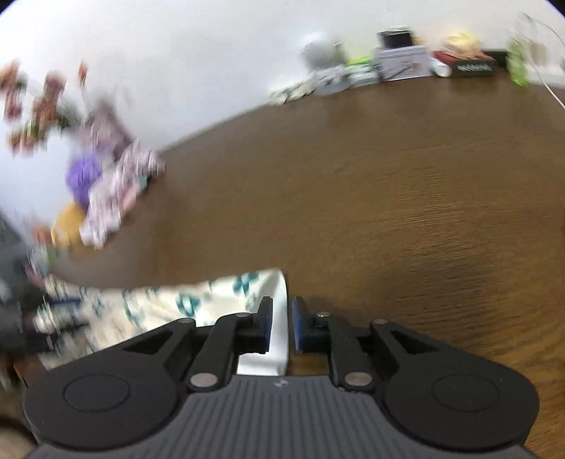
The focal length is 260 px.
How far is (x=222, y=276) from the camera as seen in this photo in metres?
0.244

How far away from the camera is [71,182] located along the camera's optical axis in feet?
1.846

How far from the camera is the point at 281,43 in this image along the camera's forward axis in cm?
46.3

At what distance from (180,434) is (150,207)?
1.556 feet

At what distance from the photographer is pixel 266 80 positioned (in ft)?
1.768

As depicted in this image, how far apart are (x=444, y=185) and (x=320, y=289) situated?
0.482ft

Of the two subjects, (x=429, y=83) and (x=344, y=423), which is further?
(x=429, y=83)

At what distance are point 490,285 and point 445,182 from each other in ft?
0.365

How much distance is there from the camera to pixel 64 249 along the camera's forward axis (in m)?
0.626

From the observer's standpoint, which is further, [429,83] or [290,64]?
[290,64]

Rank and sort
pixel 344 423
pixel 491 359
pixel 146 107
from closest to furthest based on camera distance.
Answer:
pixel 344 423, pixel 491 359, pixel 146 107

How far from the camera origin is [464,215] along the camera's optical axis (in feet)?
0.581

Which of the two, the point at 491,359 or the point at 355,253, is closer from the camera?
the point at 491,359

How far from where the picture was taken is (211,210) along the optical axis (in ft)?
1.099

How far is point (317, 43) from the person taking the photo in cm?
39.6

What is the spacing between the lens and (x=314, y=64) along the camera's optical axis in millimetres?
446

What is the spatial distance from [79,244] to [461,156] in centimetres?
79.8

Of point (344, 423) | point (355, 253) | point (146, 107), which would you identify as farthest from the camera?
point (146, 107)

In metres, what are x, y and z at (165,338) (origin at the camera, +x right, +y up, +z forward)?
(-0.039, -0.033, 0.078)

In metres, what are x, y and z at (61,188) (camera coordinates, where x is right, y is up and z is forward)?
(-1.130, 0.266, 0.986)

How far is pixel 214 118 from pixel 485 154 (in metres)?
0.630

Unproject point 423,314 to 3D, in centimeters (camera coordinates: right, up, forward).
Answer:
(8.9, -4.7, 14.7)

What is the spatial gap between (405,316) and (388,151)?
0.633 ft
